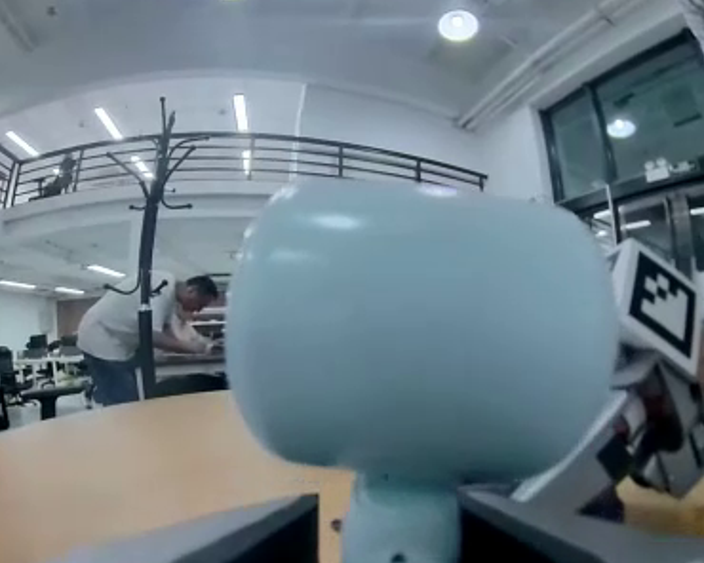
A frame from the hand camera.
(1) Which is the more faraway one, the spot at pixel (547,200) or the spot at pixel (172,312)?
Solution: the spot at pixel (547,200)
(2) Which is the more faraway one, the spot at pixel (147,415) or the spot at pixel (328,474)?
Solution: the spot at pixel (147,415)
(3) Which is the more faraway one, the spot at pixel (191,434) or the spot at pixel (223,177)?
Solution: the spot at pixel (223,177)
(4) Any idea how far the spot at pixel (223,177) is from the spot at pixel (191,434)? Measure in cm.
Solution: approx. 384 cm
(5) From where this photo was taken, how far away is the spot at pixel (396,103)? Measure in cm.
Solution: approx. 444 cm
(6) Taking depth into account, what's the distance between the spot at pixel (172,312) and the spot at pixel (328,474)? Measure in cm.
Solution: approx. 174 cm
